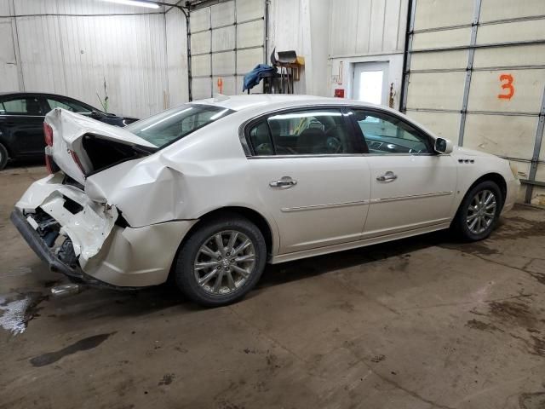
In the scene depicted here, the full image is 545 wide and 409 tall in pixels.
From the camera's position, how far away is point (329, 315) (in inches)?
114

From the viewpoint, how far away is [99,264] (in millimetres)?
2510

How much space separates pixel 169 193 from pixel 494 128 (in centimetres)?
589

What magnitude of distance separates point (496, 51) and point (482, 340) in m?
5.37

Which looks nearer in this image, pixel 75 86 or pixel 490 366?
pixel 490 366

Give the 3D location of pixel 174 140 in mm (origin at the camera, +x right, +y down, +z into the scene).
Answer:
(-650, -425, 2785)

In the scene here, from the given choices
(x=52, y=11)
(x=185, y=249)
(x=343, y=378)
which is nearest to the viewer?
(x=343, y=378)

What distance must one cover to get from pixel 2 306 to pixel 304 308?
6.88ft

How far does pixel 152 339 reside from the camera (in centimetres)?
256

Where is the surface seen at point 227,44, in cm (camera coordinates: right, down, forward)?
(-124, -442, 1168)

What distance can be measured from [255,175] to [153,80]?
12835 millimetres

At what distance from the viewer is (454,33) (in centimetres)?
689

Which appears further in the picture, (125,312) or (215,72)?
(215,72)

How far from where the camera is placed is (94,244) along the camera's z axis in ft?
8.14

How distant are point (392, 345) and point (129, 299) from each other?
72.6 inches

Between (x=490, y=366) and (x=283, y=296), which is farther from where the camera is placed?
(x=283, y=296)

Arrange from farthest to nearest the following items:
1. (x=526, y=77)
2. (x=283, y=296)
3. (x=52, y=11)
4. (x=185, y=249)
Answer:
(x=52, y=11), (x=526, y=77), (x=283, y=296), (x=185, y=249)

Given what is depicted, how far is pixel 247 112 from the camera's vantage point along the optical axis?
2.99 m

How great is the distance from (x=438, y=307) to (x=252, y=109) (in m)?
1.96

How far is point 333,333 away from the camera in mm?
2680

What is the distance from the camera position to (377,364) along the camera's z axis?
2.38 m

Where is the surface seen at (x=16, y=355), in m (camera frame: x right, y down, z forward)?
(-1.44, 0.85, 2.37)

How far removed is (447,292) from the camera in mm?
3275
